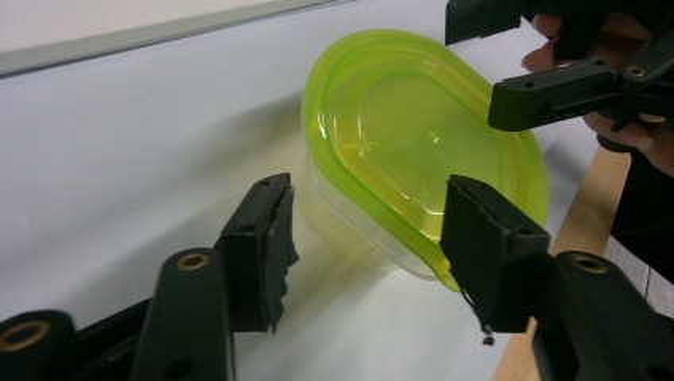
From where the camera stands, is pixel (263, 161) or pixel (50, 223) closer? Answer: pixel (50, 223)
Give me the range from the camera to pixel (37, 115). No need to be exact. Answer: 14 cm
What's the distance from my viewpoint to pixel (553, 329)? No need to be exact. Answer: 7 cm
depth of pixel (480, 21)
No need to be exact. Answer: 18 cm
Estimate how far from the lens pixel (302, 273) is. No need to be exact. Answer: 15 cm
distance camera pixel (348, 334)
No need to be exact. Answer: 15 cm
